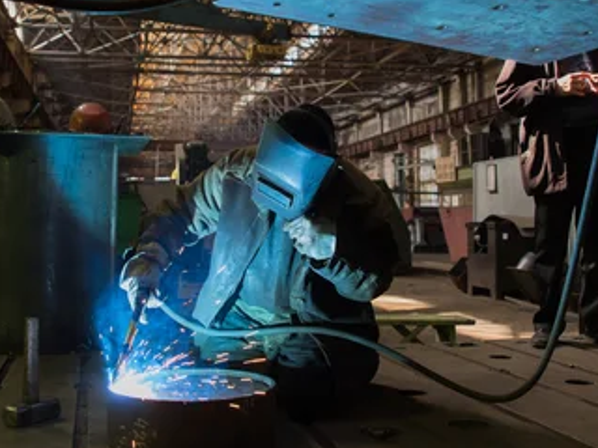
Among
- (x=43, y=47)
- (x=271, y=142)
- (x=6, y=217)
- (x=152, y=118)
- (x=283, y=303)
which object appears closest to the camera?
(x=271, y=142)

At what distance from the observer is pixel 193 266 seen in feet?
12.5

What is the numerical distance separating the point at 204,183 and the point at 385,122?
18548mm

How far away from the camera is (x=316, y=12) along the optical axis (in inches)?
55.5

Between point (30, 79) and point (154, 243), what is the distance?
14.1 meters

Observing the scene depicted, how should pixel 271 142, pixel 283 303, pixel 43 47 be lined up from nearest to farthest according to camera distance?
pixel 271 142, pixel 283 303, pixel 43 47

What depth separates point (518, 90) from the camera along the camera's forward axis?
3238 millimetres

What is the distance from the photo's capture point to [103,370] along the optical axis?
8.42ft

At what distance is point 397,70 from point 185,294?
482 inches

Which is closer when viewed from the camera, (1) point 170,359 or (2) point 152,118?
(1) point 170,359

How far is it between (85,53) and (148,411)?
12.4 m

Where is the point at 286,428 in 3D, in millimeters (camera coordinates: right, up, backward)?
(-31, -505, -1854)

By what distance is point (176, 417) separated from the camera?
1529 millimetres

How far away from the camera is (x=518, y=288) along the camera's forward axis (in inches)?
202

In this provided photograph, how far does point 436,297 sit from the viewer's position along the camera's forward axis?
5.48m

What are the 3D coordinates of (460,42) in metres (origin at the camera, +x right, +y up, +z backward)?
(0.35, 0.39, -1.59)

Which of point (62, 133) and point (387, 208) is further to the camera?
point (62, 133)

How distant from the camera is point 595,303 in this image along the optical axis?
10.5ft

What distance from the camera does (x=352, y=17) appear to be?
1.46m

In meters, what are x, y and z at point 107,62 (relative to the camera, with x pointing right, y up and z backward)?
(-3.84, 3.24, -14.48)

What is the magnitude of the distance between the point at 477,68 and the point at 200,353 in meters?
13.7

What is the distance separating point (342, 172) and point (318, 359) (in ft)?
1.65

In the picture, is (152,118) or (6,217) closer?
(6,217)
